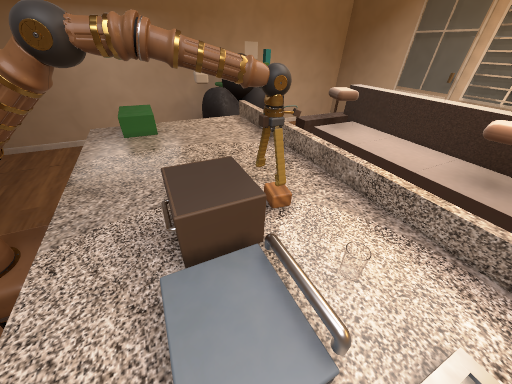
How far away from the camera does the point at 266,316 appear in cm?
43.5

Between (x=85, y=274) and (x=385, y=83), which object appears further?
(x=385, y=83)

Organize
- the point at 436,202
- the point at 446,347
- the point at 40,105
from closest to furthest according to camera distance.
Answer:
the point at 446,347
the point at 436,202
the point at 40,105

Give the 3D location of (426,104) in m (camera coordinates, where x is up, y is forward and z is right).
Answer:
(0.976, 2.390, 1.901)

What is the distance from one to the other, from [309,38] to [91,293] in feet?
16.990

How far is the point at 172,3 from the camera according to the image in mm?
3107

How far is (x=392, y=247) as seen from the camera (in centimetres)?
66.8

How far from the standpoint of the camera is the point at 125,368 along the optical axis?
400mm

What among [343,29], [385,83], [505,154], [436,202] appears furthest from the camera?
[343,29]

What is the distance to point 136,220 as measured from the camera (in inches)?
28.90

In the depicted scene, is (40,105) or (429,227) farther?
(40,105)

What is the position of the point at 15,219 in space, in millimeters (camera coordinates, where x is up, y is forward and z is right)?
(-257, 2003, -2248)

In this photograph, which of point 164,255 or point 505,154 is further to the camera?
point 505,154

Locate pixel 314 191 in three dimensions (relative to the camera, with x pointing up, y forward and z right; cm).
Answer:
(0.2, 91.7, 25.0)

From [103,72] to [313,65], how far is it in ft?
12.711

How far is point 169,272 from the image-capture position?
22.49 inches

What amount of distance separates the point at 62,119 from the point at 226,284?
4.168 meters

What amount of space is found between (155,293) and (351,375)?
0.451m

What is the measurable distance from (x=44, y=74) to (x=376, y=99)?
3335 mm

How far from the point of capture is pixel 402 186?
742 millimetres

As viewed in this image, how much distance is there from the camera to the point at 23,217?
202.9cm

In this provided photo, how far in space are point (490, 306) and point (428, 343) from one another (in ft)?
0.731

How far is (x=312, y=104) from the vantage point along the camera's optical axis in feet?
16.691
